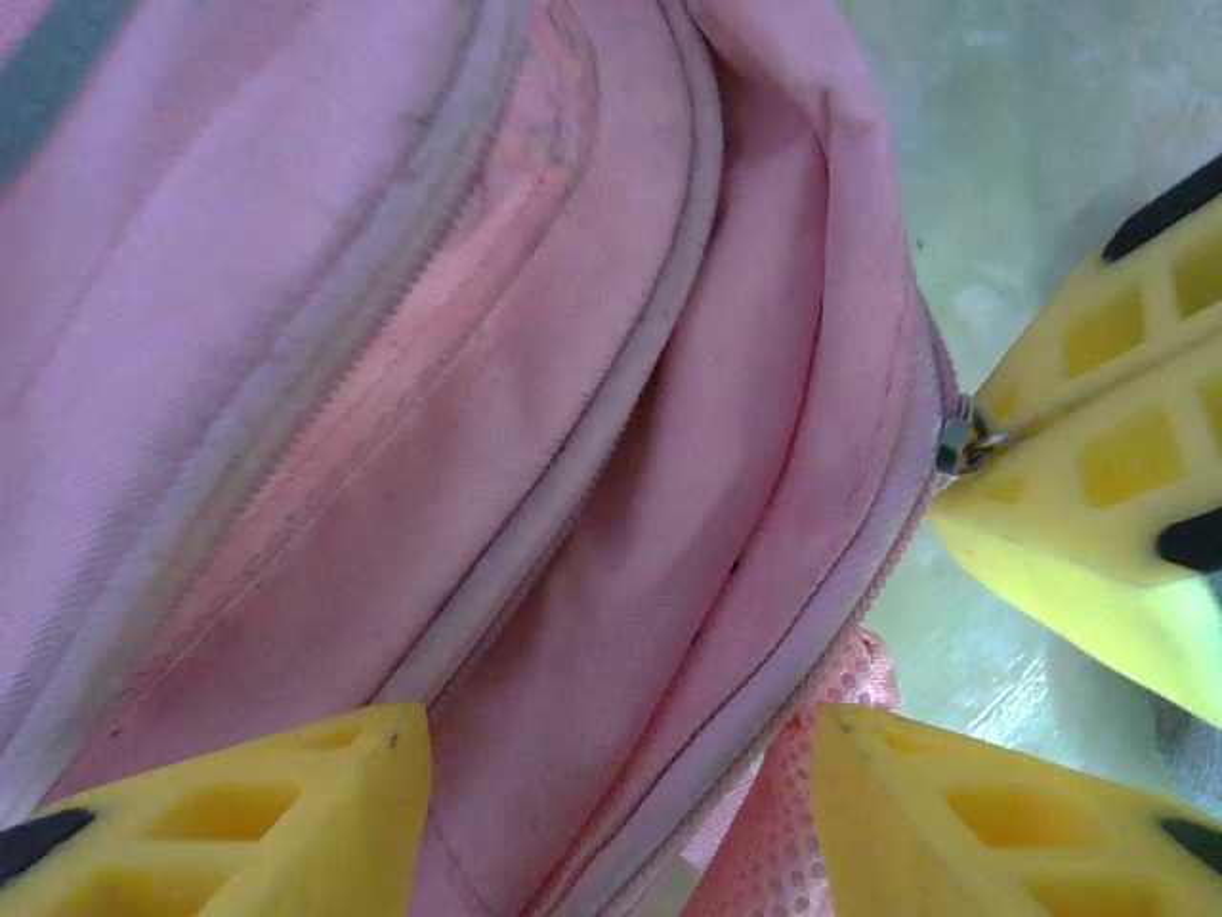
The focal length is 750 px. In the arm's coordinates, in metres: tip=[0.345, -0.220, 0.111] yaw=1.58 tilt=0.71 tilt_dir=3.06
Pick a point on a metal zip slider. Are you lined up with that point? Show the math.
Metal zip slider: pixel (969, 438)
Where the gripper would land, going straight down: (615, 686)
Error right in the image ≈ 0.043 m
Error up in the image ≈ 0.032 m
Image right, in the arm's axes = (cos(yaw), sin(yaw)) = (cos(1.58), sin(1.58)) = (-0.009, 1.000)
Image up, in the arm's axes = (-sin(yaw), cos(yaw)) = (-1.000, -0.009)
Move = error right × image right + error up × image up = 0.043 × (-0.009, 1.000) + 0.032 × (-1.000, -0.009) = (-0.032, 0.043) m
Goal = tip + move = (0.345, -0.220) + (-0.032, 0.043) = (0.313, -0.177) m
Length of the move = √((-0.032)² + 0.043²) = 0.054 m
Lined up (within 0.02 m)? 0.054 ≥ 0.02, so no
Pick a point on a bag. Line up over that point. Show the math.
Bag: pixel (472, 362)
Where the gripper would land, going straight down: (615, 686)
Error right in the image ≈ -0.021 m
Error up in the image ≈ 0.042 m
Image right, in the arm's axes = (cos(yaw), sin(yaw)) = (cos(1.58), sin(1.58)) = (-0.009, 1.000)
Image up, in the arm's axes = (-sin(yaw), cos(yaw)) = (-1.000, -0.009)
Move = error right × image right + error up × image up = -0.021 × (-0.009, 1.000) + 0.042 × (-1.000, -0.009) = (-0.042, -0.021) m
Goal = tip + move = (0.345, -0.220) + (-0.042, -0.021) = (0.303, -0.241) m
Length of the move = √((-0.042)² + (-0.021)²) = 0.047 m
Lined up before moving (within 0.02 m)? 0.047 ≥ 0.02, so no
